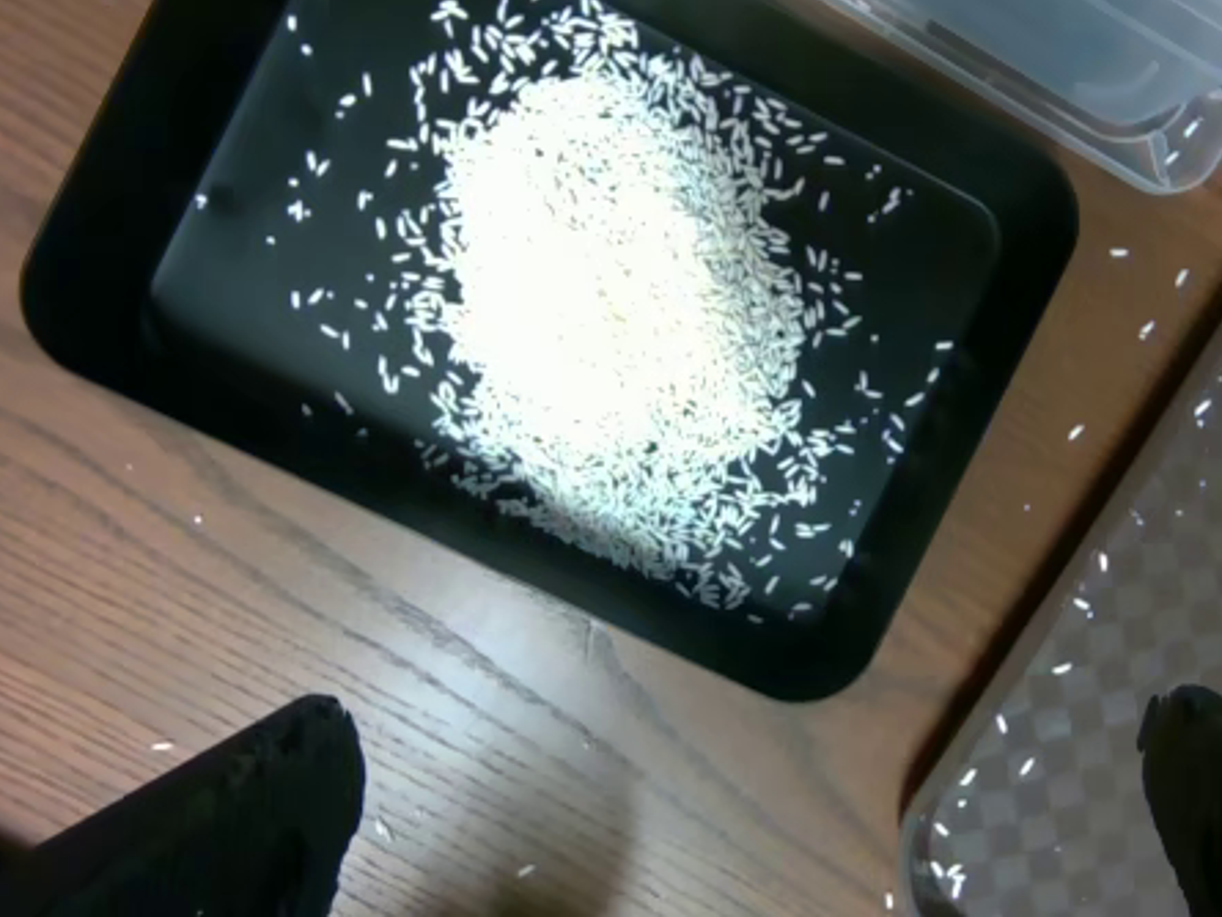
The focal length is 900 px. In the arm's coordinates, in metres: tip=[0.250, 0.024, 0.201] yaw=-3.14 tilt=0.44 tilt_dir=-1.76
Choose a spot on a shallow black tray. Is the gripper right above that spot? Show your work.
Shallow black tray: at (108, 231)
Spot straight below the gripper: (685, 511)
Error right in the picture ≈ -0.175 m
Error up in the picture ≈ 0.085 m
Picture right, in the arm's axes = (cos(yaw), sin(yaw)) = (cos(-3.14), sin(-3.14)) = (-1.000, -0.002)
Picture up, in the arm's axes = (-sin(yaw), cos(yaw)) = (0.002, -1.000)
Move = error right × picture right + error up × picture up = -0.175 × (-1.000, -0.002) + 0.085 × (0.002, -1.000) = (0.175, -0.085) m
Target = tip + move = (0.250, 0.024) + (0.175, -0.085) = (0.425, -0.061) m
Length of the move = √(0.175² + (-0.085)²) = 0.195 m
Lined up (within 0.02 m)? 0.195 ≥ 0.02, so no
